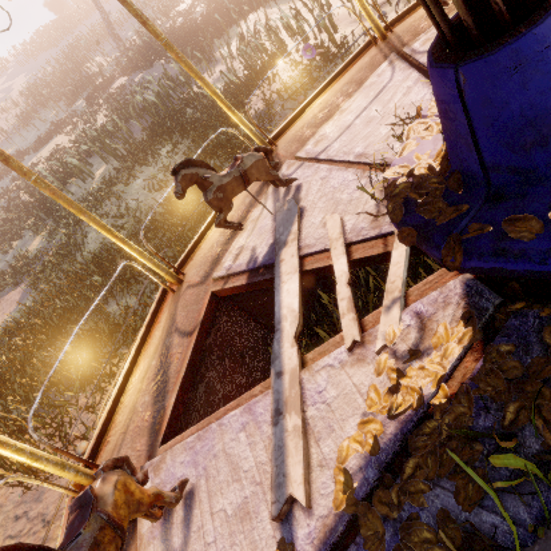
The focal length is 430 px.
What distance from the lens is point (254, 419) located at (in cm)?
271

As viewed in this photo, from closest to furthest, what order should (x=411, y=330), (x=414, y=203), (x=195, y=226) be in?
(x=414, y=203) < (x=411, y=330) < (x=195, y=226)

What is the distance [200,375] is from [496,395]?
275 centimetres

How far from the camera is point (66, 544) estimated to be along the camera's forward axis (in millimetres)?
2140

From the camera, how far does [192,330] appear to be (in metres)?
4.10

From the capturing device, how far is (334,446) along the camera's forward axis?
221 cm

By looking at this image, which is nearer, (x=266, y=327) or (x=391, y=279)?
(x=391, y=279)

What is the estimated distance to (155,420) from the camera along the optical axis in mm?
3565

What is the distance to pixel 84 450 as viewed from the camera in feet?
16.0

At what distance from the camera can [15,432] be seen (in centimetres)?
644

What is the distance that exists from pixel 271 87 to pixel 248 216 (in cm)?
655

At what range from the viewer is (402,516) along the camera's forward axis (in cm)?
177

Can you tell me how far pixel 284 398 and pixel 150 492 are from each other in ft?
2.87

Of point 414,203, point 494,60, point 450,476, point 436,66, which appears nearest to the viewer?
point 494,60

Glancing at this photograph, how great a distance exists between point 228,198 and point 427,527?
2.97m

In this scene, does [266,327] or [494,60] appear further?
[266,327]

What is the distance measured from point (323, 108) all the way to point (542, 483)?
4.30 m

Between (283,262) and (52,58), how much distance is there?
47.2m

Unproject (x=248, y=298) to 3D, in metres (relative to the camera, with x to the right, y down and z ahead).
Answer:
(-0.27, 0.22, 4.72)

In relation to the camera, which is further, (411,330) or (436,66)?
(411,330)

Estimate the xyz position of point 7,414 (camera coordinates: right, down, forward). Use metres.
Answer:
(-3.87, 1.96, 6.72)

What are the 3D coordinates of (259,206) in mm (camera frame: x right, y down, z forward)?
(-161, -772, 4583)

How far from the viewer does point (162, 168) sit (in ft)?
41.4
